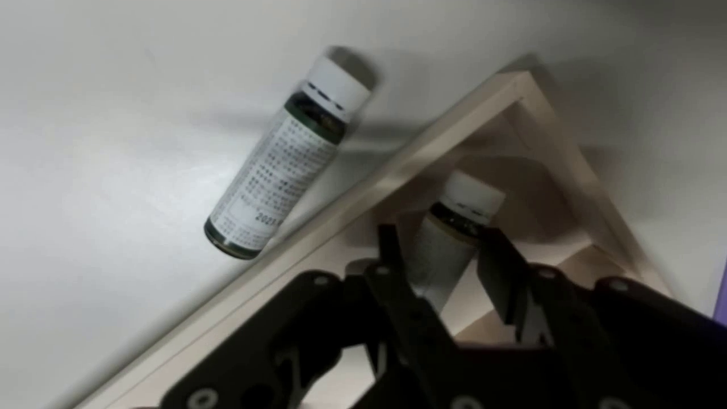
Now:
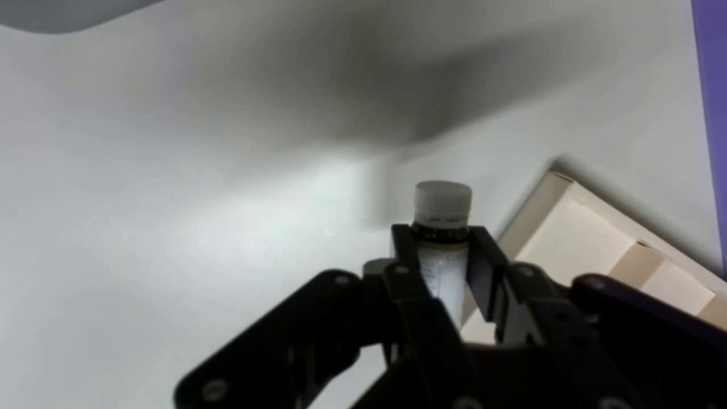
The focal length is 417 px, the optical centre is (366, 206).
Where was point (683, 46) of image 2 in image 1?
out of view
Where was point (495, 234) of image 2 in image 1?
[400, 156]
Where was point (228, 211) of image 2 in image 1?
out of view
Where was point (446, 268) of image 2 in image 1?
moved
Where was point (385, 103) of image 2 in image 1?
out of view
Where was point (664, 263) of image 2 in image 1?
hidden
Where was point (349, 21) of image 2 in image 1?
out of view
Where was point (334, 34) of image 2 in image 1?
out of view
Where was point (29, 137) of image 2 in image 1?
out of view
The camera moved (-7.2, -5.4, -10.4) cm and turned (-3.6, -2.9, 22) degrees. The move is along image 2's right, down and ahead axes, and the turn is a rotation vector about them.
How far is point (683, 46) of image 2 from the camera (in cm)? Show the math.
Same point in image 1: out of view, so can't triangulate
Depth ≈ 24.6 cm
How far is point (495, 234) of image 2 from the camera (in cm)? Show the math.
Same point in image 1: (400, 156)
Lens distortion: small
Corrected for the turn = (400, 156) rotated by (3.6, 2.9, -22) degrees = (395, 116)
Parallax in y = 116 − 234 = -118 px
Pixels from centre = 116 − 206 = -90 px
Depth = (focal length × move down − pixels from centre × move ahead) ÷ parallax = (417 × (-5.4) − (-90) × (-10.4)) ÷ (-118) = (-2251.8 − 936) ÷ (-118) = -3187.8 ÷ (-118) = 27.0 cm
